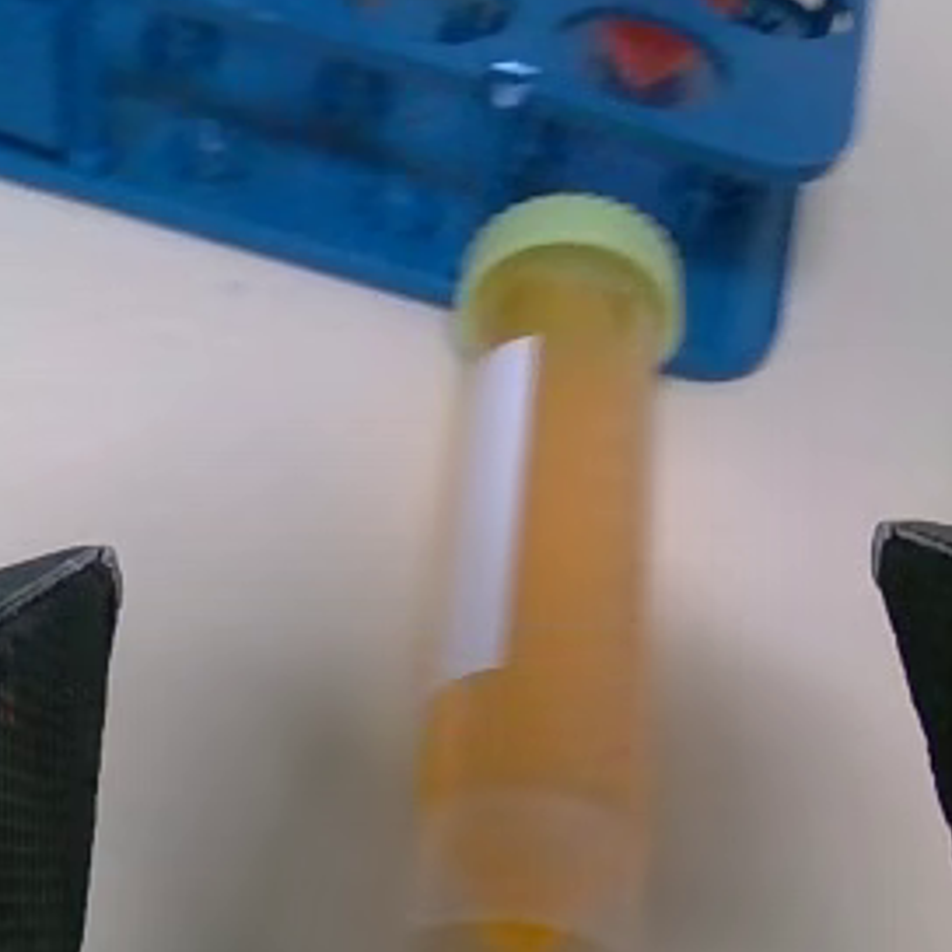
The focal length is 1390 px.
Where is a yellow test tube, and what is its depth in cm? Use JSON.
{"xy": [533, 733], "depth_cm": 15.5}
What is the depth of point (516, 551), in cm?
16.8
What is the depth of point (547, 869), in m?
0.148
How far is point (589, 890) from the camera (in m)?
0.148
